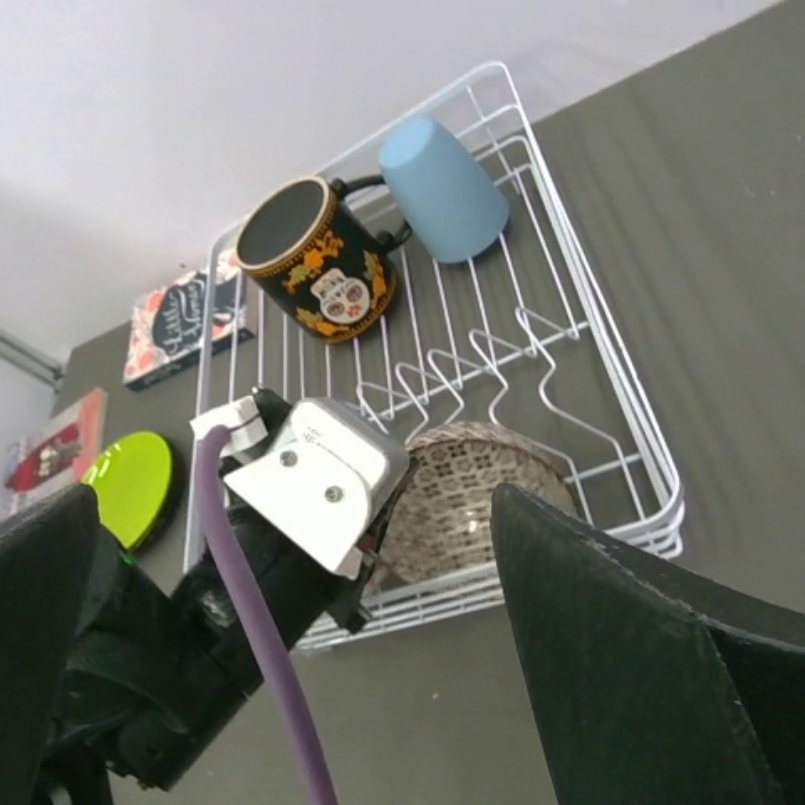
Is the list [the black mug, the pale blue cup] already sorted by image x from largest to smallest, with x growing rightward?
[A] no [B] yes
[A]

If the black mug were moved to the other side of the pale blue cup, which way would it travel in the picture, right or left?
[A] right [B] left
[A]

